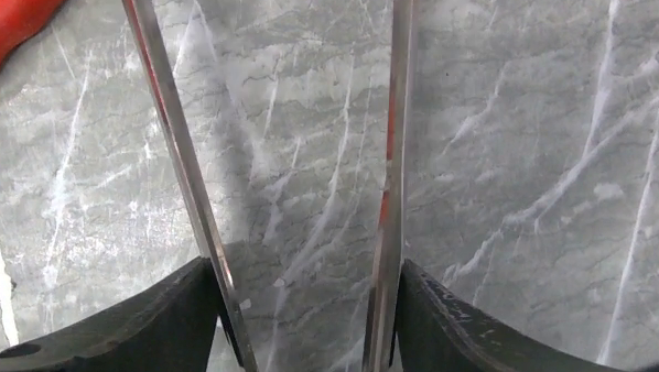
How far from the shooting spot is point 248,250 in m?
0.152

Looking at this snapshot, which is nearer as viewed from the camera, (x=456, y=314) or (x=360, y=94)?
(x=456, y=314)

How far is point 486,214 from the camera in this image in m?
0.151

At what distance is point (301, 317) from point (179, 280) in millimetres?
49

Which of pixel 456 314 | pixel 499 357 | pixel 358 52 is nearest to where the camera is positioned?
pixel 499 357

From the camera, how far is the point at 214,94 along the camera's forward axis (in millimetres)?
151

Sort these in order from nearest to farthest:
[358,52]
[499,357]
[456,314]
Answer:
1. [499,357]
2. [456,314]
3. [358,52]

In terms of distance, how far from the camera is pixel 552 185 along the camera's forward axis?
5.93 inches

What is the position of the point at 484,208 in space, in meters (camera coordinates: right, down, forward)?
(0.049, 0.007, 0.151)

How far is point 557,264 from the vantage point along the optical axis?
15.1cm

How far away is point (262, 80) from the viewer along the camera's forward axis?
151 mm

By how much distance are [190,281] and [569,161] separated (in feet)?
0.391

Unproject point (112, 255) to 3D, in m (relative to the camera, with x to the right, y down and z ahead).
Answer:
(-0.071, 0.023, 0.153)

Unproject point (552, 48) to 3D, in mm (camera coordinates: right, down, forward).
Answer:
(69, -42, 149)

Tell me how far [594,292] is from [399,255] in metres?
0.064

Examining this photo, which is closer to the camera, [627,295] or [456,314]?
[456,314]

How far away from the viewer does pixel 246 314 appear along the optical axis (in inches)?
6.02

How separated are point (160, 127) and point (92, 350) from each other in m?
0.092

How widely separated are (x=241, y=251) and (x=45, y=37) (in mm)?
92

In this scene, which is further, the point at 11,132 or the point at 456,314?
the point at 11,132

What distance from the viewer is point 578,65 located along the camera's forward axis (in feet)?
0.490

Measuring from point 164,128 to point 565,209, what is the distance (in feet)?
0.426

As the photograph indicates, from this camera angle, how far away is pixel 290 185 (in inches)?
5.97
